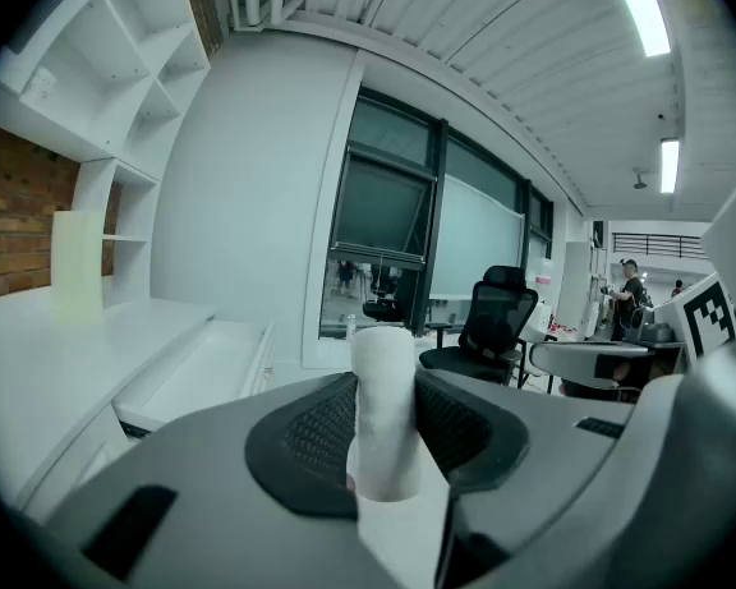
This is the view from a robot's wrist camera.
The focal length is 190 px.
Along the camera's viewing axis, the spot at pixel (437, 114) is 1.27m out.
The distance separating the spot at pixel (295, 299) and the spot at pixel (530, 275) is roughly 2.15m.
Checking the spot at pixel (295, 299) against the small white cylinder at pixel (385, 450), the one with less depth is the small white cylinder at pixel (385, 450).
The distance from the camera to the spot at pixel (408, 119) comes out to 1.32m.
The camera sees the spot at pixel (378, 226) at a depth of 1.44m.
